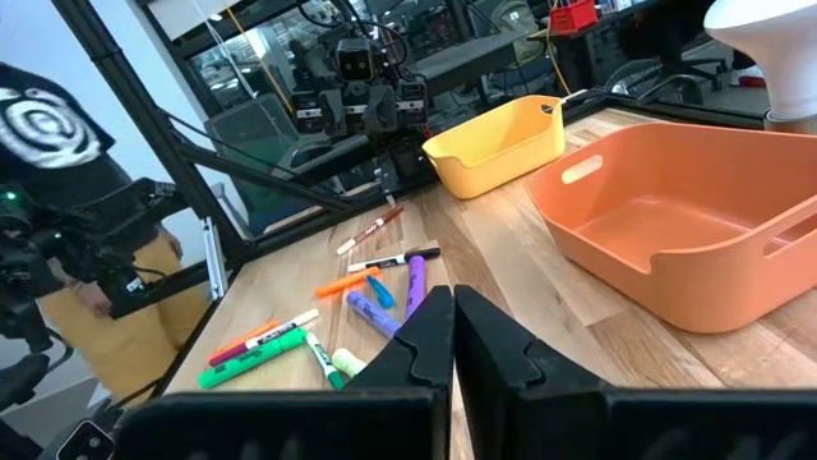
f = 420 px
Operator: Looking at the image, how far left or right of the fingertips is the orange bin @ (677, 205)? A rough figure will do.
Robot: right 23 cm
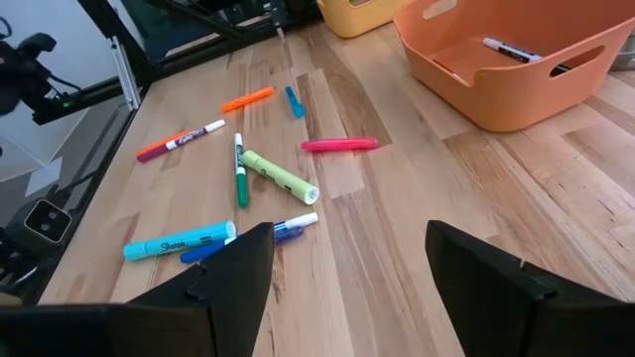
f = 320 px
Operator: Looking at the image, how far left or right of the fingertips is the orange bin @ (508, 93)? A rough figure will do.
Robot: right 14 cm
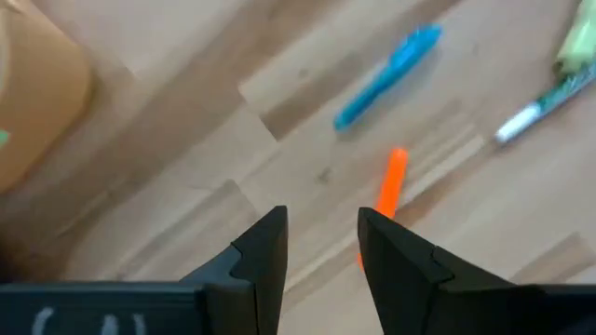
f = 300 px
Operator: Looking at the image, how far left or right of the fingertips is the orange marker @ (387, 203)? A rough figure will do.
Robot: right 5 cm
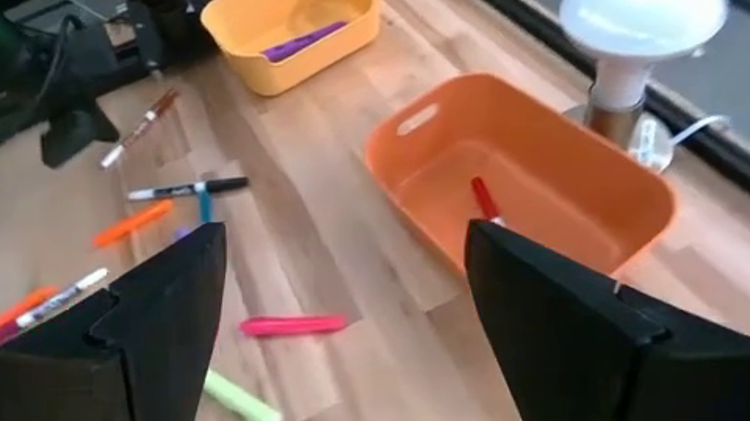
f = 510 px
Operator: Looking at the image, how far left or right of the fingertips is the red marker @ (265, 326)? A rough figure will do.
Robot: left 4 cm
